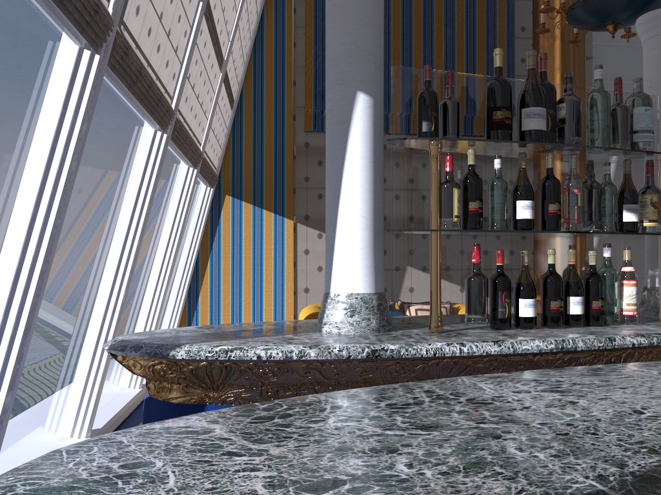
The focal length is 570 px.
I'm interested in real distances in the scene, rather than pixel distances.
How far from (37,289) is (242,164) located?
4.73 m

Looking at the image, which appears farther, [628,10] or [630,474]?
[628,10]

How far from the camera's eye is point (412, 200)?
5.82 feet

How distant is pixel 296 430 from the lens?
0.70 metres

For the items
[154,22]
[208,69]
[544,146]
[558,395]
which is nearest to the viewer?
[558,395]

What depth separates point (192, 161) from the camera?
201 inches

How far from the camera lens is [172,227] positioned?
17.6 feet

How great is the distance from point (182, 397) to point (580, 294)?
4.03ft

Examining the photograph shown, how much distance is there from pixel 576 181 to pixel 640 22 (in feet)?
2.77

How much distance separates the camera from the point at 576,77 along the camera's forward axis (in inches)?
220

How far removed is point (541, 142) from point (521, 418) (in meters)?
1.12

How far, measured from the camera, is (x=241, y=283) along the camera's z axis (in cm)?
694

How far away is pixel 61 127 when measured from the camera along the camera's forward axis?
7.83ft

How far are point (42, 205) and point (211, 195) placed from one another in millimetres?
4497

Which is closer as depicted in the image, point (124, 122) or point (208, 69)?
point (208, 69)

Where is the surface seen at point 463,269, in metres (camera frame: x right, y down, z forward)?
(0.38, 0.05, 1.83)

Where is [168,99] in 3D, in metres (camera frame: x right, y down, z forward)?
(-1.16, -1.03, 3.81)

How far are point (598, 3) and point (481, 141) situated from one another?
3.06 m

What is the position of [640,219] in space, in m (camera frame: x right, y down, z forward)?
(0.98, -0.11, 1.88)

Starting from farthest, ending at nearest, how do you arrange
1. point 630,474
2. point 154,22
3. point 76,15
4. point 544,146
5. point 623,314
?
point 154,22 → point 76,15 → point 623,314 → point 544,146 → point 630,474

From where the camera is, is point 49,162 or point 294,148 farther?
point 294,148

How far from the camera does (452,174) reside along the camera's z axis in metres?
1.67

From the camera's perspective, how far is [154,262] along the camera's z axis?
10546 mm
